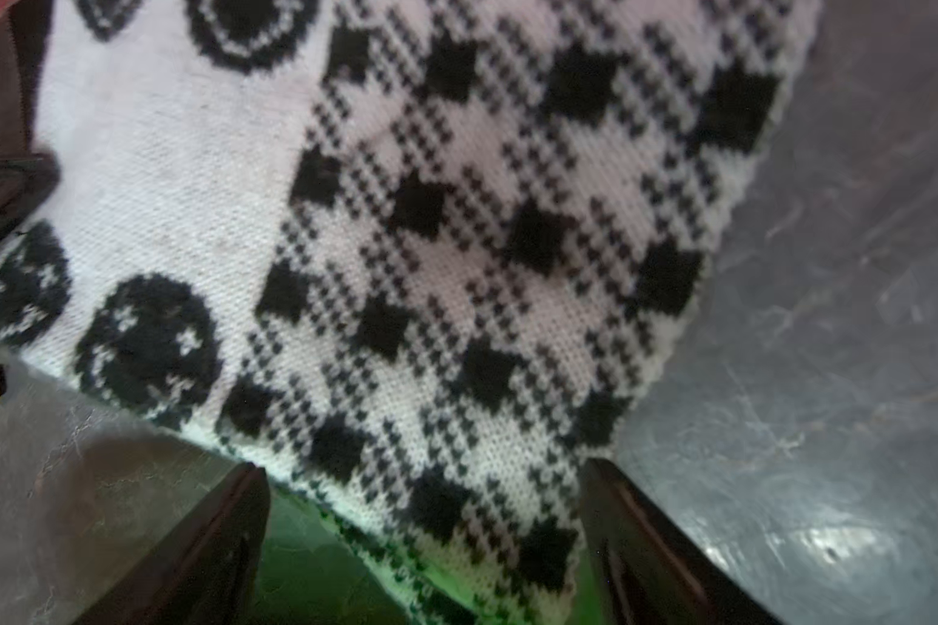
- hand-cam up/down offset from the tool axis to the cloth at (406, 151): 54 millimeters up
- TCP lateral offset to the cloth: 6 millimeters to the left
